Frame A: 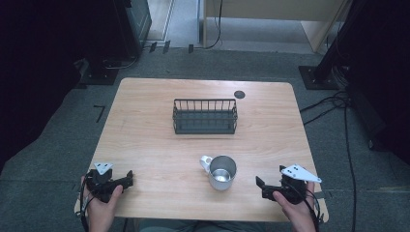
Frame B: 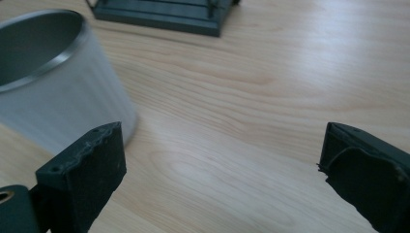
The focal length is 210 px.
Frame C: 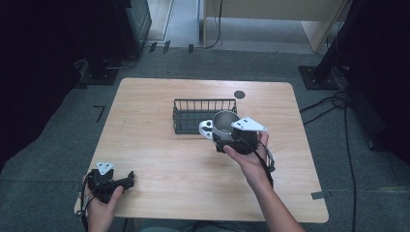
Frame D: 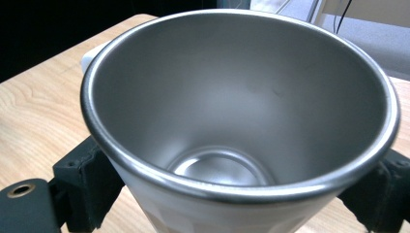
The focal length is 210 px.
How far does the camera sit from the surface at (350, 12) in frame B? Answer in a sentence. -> The surface at (350, 12) in frame B sits about 11.1 in away.
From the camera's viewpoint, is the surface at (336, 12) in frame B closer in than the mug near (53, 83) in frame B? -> no
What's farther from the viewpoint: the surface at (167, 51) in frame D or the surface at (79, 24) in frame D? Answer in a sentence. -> The surface at (79, 24) in frame D is the farther one.
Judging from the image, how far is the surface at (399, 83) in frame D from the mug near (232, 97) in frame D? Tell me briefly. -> About 15.3 in apart.
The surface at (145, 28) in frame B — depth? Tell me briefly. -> Depth: 12.5 in.
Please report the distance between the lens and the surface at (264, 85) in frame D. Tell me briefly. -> 4.0 in.
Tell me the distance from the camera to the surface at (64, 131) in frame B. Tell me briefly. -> Somewhere near 5.6 in.
